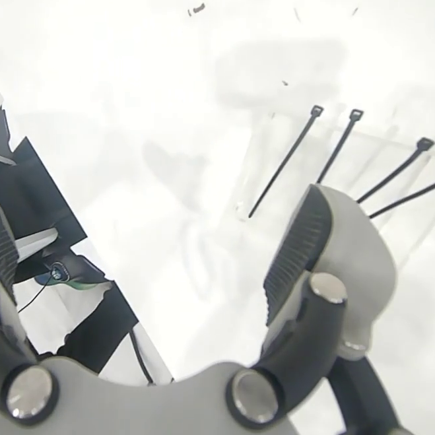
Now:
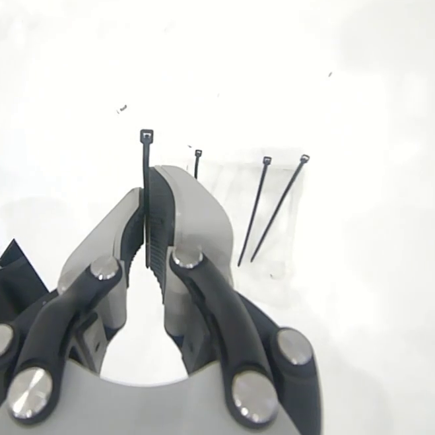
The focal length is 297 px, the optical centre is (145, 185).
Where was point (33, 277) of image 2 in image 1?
[48, 180]
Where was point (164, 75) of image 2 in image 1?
out of view
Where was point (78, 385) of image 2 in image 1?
on the gripper
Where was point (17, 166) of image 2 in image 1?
[42, 69]
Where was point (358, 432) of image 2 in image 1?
hidden
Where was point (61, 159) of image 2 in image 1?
[102, 69]
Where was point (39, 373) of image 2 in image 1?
on the gripper
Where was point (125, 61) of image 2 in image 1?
out of view
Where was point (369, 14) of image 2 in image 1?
out of view
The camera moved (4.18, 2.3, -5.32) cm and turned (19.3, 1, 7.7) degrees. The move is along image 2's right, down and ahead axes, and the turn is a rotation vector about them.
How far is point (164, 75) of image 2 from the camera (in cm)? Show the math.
In image 1: out of view, so can't triangulate
Depth: about 25.6 cm
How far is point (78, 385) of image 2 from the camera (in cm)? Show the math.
In image 1: it moves with the camera, so can't triangulate
Depth: about 6.0 cm
